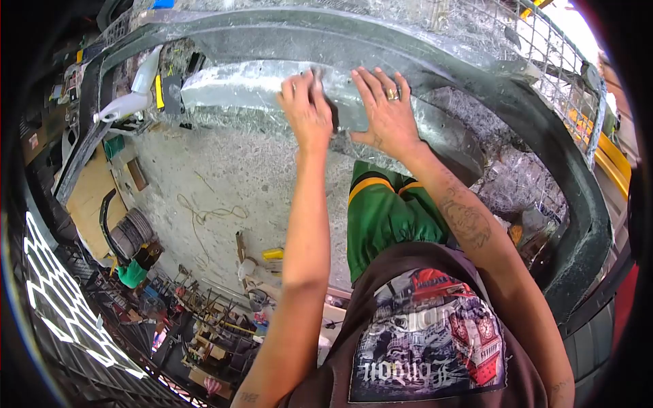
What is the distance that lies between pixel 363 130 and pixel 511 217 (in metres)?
0.477

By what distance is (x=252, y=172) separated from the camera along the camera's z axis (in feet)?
5.093

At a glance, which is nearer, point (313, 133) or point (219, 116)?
point (313, 133)

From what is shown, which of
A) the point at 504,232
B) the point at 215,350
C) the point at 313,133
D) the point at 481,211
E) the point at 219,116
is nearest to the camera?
the point at 504,232

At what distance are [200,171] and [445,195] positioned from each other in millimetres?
1984

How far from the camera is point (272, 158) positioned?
143.4 cm

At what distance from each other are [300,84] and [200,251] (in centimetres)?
323.3

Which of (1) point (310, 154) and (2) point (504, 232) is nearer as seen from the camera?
(2) point (504, 232)

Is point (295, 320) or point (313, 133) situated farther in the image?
point (313, 133)

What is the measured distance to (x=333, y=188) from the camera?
56.82 inches

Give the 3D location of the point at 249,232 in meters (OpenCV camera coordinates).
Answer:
(-0.761, 0.206, 1.987)

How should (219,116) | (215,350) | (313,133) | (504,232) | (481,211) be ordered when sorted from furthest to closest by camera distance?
(215,350)
(219,116)
(313,133)
(481,211)
(504,232)

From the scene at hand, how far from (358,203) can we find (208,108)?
0.534 metres

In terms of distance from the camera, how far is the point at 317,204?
0.341 meters

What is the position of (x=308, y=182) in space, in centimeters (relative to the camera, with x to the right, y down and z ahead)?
(-2.8, -4.8, 33.9)

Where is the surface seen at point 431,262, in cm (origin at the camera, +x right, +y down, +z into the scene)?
(17.0, 8.1, 30.1)

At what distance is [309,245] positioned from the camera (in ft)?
1.084

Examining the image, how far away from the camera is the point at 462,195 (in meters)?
0.268

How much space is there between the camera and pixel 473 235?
0.244 m

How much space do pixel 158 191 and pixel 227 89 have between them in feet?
9.058

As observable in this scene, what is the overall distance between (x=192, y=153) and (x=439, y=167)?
1.983 m

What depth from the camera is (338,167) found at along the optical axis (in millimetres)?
1343

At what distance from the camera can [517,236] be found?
371 millimetres
